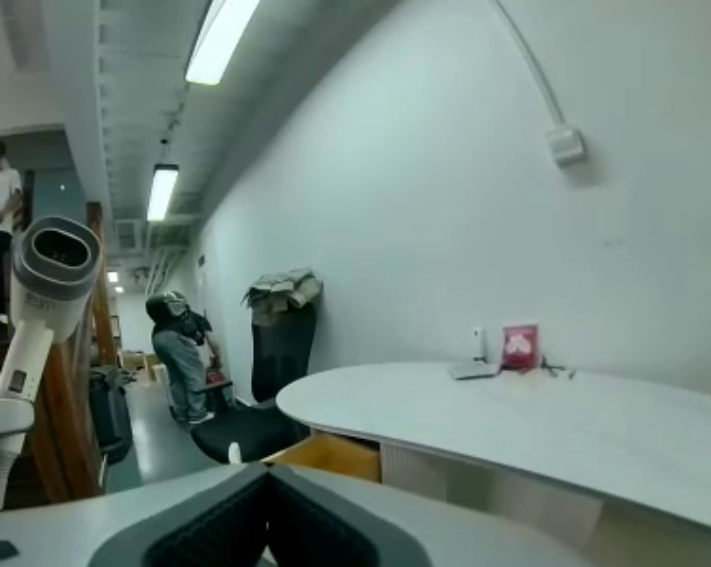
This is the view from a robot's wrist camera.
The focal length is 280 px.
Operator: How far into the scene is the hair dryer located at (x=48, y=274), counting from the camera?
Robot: That's 12.7 cm.
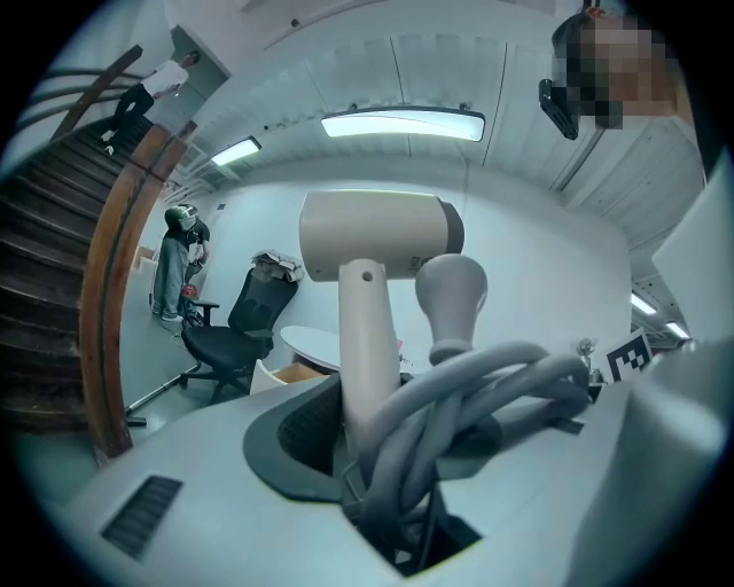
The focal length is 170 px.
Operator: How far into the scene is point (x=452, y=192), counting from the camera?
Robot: That's 124.6 cm.
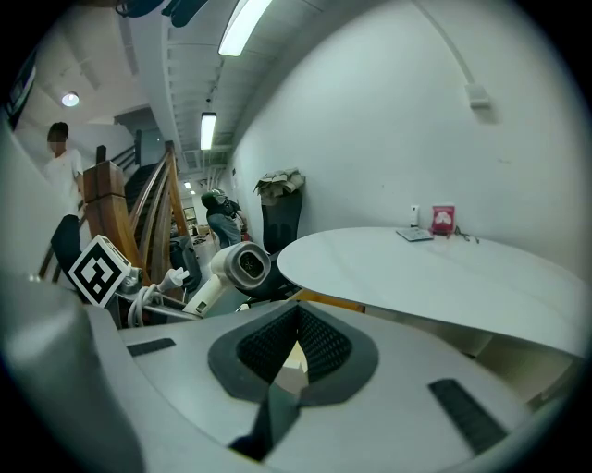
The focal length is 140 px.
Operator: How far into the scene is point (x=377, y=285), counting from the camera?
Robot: That's 27.5 cm.
